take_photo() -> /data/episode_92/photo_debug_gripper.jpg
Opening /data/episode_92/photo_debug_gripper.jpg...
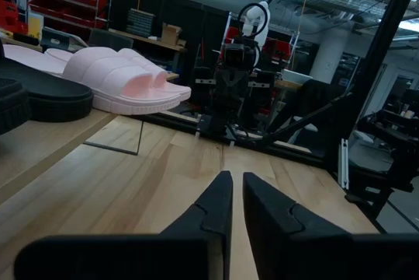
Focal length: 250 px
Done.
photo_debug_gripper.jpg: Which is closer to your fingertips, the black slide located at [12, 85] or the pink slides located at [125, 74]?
the black slide
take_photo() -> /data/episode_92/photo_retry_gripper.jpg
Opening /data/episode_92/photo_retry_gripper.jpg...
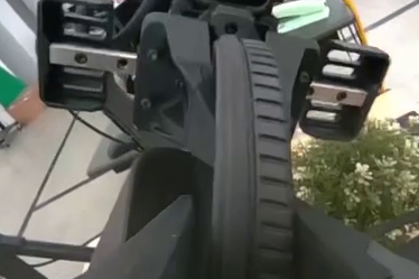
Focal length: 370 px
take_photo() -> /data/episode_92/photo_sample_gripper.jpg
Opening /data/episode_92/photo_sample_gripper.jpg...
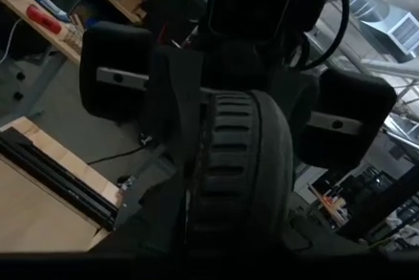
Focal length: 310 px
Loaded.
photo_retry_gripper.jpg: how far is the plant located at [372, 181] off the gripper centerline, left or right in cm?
15.3cm right
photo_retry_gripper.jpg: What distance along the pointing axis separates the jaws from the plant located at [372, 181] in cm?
22.6cm
